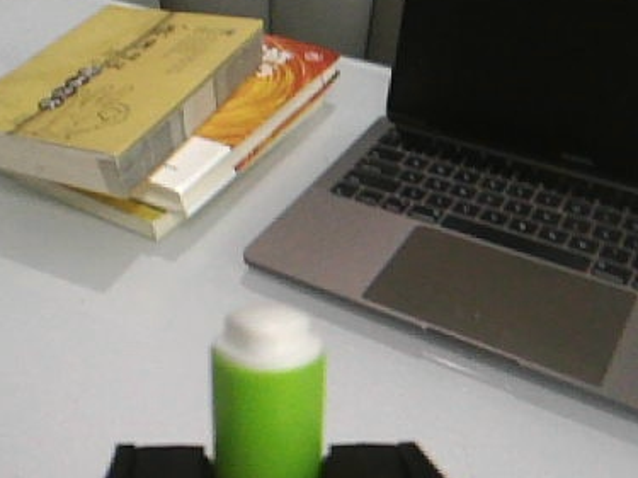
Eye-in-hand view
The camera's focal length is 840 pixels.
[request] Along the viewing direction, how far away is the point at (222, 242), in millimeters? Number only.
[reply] 546
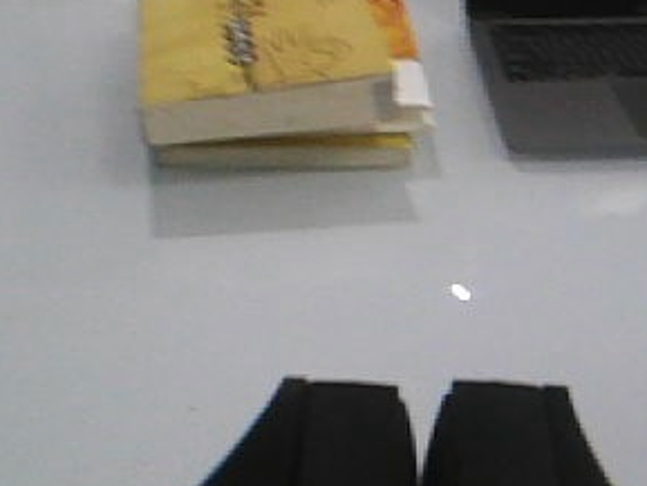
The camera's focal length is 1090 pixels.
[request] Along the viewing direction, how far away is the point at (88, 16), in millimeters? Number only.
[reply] 885
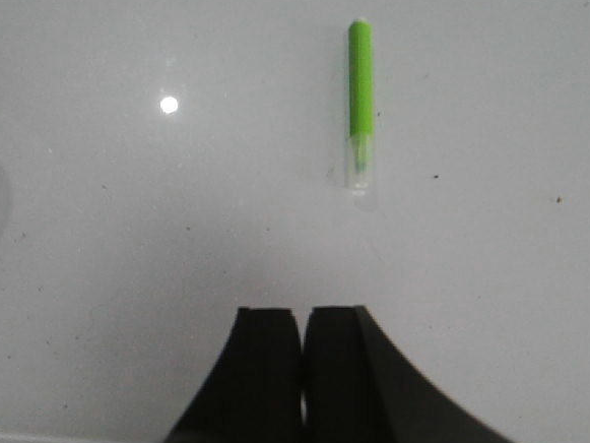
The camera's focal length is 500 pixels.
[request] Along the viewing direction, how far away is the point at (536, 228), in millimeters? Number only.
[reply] 330
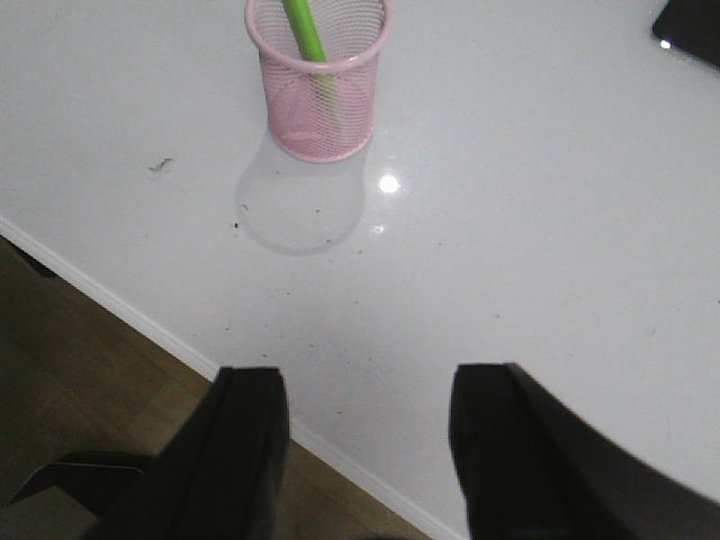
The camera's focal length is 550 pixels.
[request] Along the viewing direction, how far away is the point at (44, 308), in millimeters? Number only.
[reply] 1105
